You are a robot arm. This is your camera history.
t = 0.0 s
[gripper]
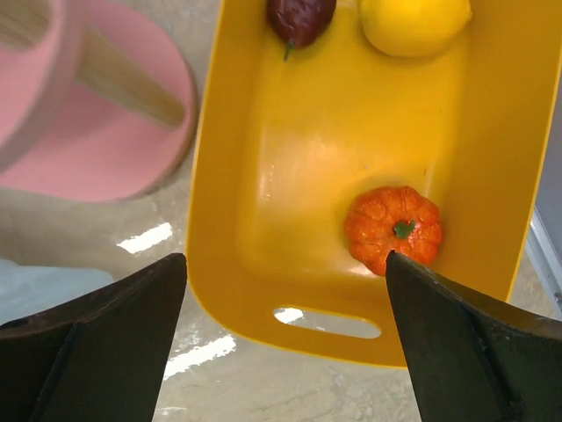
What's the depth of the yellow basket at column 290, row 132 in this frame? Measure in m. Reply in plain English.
The yellow basket at column 290, row 132 sits 0.324 m from the camera.
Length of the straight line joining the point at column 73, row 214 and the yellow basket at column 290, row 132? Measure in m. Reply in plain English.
The yellow basket at column 290, row 132 lies at a distance from the point at column 73, row 214 of about 0.227 m.
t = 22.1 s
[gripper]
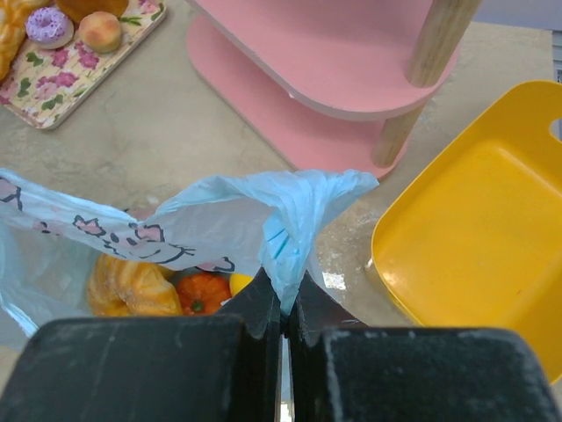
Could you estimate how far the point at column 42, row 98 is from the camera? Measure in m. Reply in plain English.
The z-distance from the camera to the point at column 42, row 98 is 0.540 m.
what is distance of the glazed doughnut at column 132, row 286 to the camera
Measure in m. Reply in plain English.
The camera is separated from the glazed doughnut at column 132, row 286 by 0.359 m.
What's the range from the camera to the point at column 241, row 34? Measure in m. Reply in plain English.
The distance between the lens and the point at column 241, row 34 is 0.320 m.
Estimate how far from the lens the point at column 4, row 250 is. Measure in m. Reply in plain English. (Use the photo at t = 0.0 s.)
From the look of it, the point at column 4, row 250 is 0.339 m from the camera.
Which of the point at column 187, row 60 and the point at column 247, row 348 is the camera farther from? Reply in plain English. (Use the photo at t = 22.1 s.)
Between the point at column 247, row 348 and the point at column 187, row 60, the one that lies farther from the camera is the point at column 187, row 60.
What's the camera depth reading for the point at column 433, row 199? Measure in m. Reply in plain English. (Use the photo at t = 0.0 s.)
The point at column 433, row 199 sits 0.317 m from the camera.
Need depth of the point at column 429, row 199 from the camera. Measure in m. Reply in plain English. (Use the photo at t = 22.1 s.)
From the look of it, the point at column 429, row 199 is 0.462 m from the camera.
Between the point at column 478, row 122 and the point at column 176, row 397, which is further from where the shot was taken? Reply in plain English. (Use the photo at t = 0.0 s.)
Of the point at column 176, row 397 and the point at column 478, row 122, the camera is farther from the point at column 176, row 397.
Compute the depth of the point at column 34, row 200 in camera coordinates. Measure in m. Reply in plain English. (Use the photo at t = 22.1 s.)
The distance from the camera to the point at column 34, row 200 comes out to 0.210 m.
